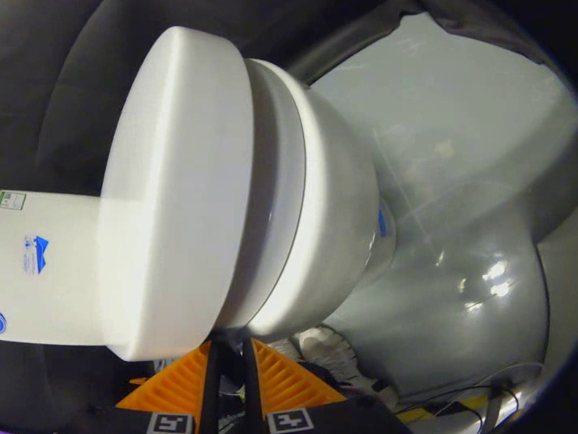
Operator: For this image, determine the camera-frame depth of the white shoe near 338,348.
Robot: Roughly 17.2 inches
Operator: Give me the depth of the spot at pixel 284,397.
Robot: Roughly 3.0 inches
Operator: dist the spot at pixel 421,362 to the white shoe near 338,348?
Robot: Roughly 6.7 inches
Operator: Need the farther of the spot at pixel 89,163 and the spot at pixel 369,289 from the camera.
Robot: The spot at pixel 89,163
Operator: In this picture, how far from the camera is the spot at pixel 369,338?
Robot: Roughly 17.5 inches
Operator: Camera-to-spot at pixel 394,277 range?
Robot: Roughly 17.2 inches
